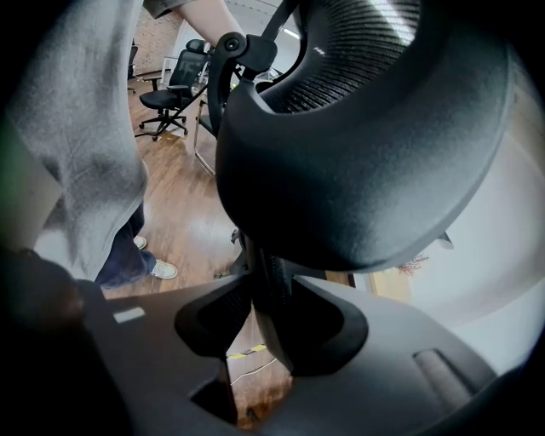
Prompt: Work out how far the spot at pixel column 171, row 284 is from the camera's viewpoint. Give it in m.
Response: Approx. 0.619 meters

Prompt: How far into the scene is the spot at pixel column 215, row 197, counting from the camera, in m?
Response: Approx. 1.080 meters

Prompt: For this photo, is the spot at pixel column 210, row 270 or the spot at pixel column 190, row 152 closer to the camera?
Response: The spot at pixel column 210, row 270

